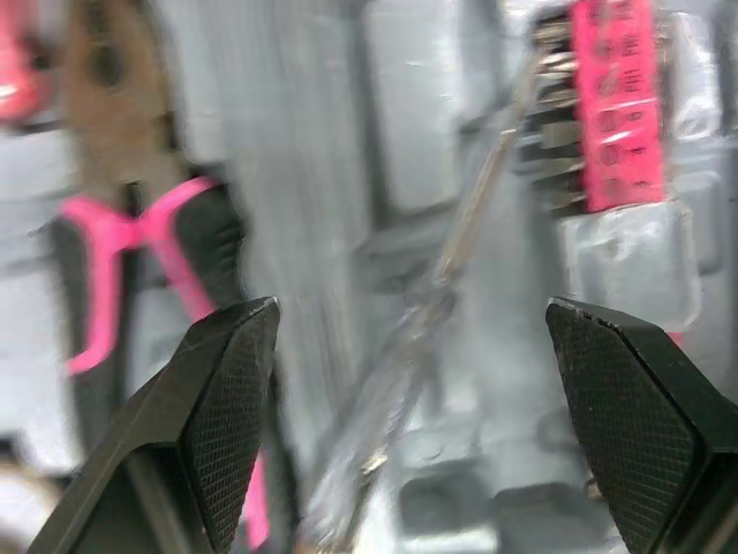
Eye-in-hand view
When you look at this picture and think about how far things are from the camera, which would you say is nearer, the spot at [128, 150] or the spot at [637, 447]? the spot at [637, 447]
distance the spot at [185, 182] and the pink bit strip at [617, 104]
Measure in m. 0.104 m
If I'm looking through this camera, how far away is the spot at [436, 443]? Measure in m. 0.120 m
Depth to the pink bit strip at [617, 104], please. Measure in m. 0.106 m
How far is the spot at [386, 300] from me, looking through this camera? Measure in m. 0.115 m
